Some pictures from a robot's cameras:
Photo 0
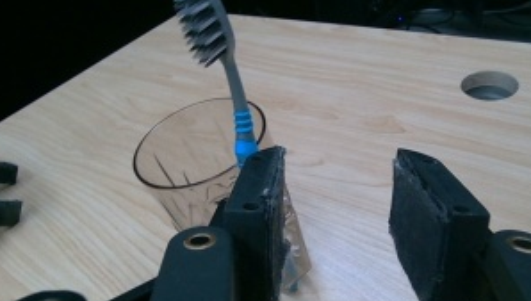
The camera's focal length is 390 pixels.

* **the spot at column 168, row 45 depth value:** 625mm
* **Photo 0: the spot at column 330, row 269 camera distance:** 250mm
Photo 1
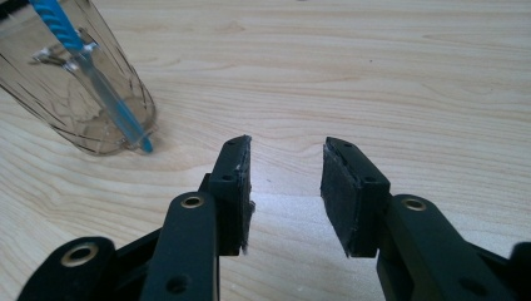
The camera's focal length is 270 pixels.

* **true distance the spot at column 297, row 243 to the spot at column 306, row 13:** 248mm
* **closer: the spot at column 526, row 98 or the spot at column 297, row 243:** the spot at column 297, row 243
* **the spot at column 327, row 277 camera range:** 131mm
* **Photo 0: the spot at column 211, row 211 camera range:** 208mm
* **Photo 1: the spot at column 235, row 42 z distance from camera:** 282mm
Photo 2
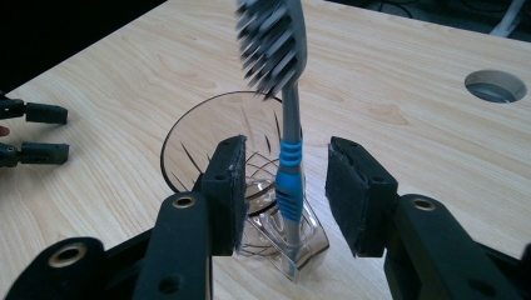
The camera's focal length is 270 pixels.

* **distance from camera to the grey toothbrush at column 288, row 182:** 86mm
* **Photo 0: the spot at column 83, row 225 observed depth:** 355mm
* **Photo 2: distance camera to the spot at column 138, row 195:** 259mm
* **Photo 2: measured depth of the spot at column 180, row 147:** 166mm
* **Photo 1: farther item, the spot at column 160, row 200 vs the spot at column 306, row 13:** the spot at column 306, row 13
